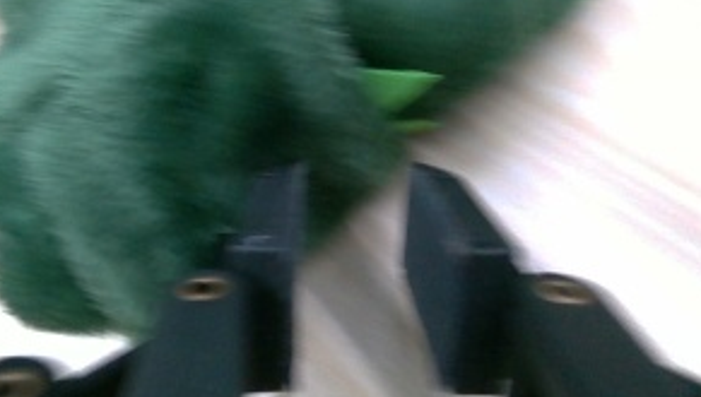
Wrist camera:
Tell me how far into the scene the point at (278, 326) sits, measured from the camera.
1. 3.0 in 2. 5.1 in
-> 1
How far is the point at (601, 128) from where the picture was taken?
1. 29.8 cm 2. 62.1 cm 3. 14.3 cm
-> 3
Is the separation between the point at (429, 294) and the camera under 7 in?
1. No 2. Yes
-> 2
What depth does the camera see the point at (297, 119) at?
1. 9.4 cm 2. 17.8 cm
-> 1
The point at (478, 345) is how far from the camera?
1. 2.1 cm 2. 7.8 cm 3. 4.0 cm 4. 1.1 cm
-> 2
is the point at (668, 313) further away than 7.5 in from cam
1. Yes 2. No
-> 2
